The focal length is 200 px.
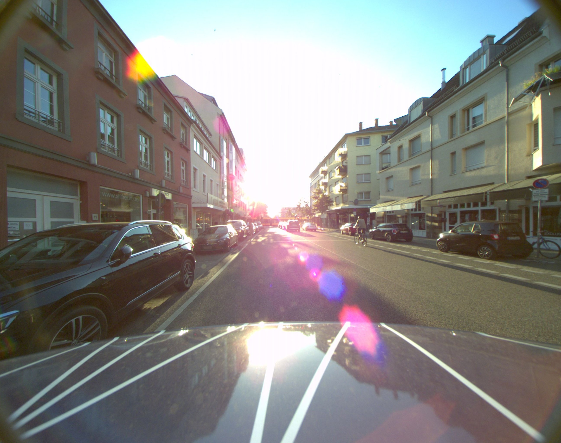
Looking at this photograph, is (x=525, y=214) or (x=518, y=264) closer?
(x=518, y=264)

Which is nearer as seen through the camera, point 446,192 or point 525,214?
point 525,214

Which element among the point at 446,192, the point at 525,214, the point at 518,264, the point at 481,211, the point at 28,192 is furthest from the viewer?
the point at 446,192

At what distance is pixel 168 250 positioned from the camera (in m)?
4.16

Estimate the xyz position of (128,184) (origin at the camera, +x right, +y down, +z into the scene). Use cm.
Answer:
(-714, -183, 916)

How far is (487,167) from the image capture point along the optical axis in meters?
12.1

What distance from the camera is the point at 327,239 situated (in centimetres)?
1710

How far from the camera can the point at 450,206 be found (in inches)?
518

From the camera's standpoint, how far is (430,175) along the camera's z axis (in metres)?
16.4

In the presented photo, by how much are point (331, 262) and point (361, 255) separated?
90.5 inches

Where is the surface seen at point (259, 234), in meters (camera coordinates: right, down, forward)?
(-2.76, 1.37, 24.43)

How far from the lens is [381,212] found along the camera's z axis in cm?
2354

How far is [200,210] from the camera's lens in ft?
56.1

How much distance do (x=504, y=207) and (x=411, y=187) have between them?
7.81 m

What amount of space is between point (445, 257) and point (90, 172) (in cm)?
1501

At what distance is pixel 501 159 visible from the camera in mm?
11375

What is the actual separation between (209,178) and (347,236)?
16323 millimetres

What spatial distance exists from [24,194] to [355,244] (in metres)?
14.6

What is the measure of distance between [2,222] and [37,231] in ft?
3.60

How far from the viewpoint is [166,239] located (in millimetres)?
4287

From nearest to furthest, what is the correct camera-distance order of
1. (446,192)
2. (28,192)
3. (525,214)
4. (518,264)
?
(28,192) < (518,264) < (525,214) < (446,192)

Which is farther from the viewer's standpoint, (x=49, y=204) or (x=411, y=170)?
(x=411, y=170)

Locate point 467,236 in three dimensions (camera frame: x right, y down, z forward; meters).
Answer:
(8.14, 0.57, 8.64)
